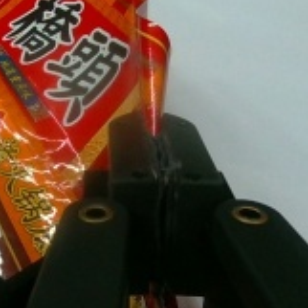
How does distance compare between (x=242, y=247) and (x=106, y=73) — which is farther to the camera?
(x=106, y=73)

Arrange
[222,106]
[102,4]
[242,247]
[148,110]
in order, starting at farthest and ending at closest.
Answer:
1. [222,106]
2. [102,4]
3. [148,110]
4. [242,247]

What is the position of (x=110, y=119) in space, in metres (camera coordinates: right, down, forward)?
(-0.013, -0.010, 0.121)

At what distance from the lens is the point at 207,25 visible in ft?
0.97

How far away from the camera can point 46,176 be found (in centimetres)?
12.1

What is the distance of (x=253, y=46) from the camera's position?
287 mm

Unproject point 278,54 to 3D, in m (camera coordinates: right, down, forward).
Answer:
(0.082, -0.067, 0.285)

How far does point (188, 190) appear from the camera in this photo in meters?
0.08

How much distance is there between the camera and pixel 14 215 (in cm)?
12.0

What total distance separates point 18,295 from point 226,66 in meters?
0.24

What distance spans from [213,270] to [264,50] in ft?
0.77

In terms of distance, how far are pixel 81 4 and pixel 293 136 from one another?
0.15m

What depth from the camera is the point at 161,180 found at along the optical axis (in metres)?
0.08

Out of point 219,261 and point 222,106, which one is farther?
point 222,106

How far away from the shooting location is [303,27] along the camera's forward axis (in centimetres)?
30.4

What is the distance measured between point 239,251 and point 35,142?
82mm

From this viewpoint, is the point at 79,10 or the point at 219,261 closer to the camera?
the point at 219,261

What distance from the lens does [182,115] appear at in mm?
247

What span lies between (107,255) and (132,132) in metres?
0.04

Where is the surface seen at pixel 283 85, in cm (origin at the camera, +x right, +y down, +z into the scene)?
(8.0, -4.4, 26.9)

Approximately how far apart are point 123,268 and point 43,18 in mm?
120

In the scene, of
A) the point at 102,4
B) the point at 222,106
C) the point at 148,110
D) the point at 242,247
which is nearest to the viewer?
the point at 242,247

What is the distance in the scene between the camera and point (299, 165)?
0.23 m
